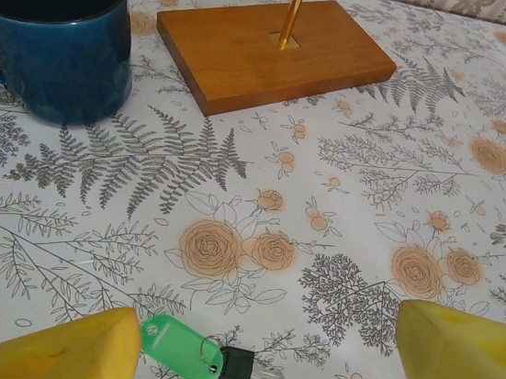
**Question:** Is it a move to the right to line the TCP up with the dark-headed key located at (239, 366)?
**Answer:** No

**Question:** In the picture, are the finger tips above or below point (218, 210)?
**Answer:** Below.

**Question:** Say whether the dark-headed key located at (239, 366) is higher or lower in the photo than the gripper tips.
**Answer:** Lower.

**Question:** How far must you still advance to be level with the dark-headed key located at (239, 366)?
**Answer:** Approximately 6.2 centimeters.

